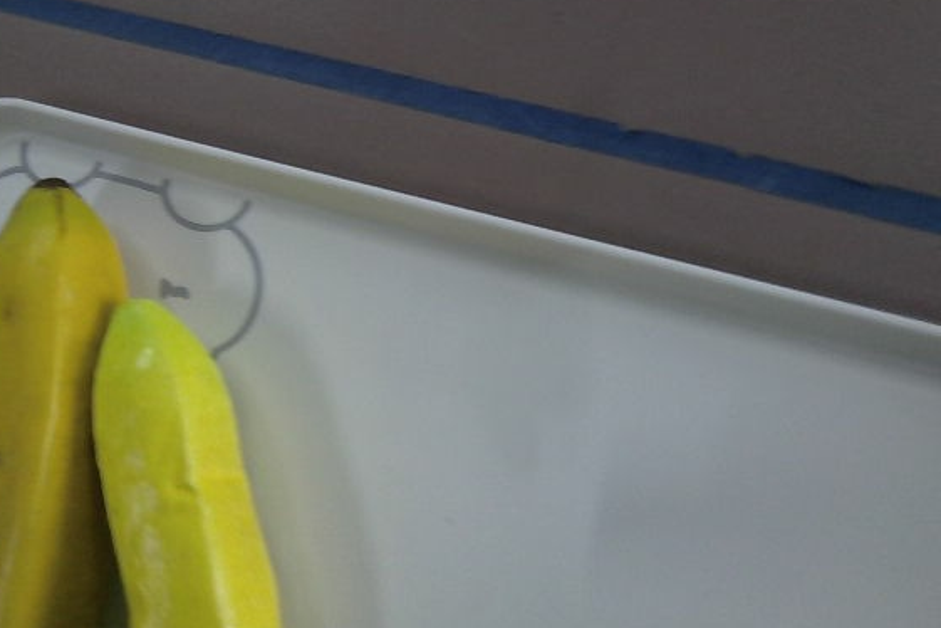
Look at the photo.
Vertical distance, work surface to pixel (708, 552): 0.0 centimeters
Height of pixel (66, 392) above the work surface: 2.9 centimeters
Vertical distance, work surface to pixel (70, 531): 2.4 centimeters
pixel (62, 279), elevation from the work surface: 3.1 centimeters
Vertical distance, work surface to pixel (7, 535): 3.1 centimeters
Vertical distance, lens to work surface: 22.5 centimeters
